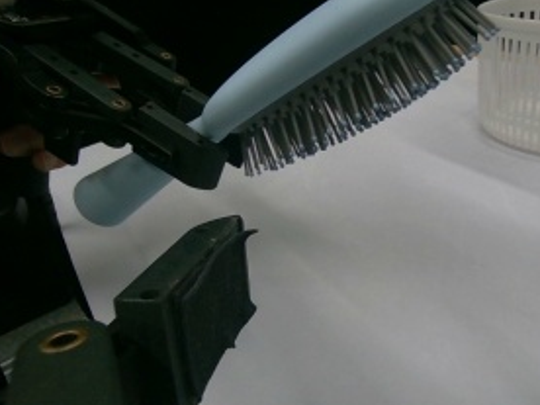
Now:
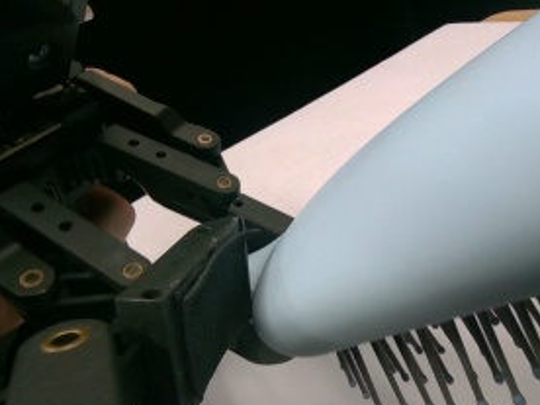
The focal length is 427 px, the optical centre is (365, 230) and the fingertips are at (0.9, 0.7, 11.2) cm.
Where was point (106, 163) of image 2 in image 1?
[93, 55]
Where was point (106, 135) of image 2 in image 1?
[97, 36]
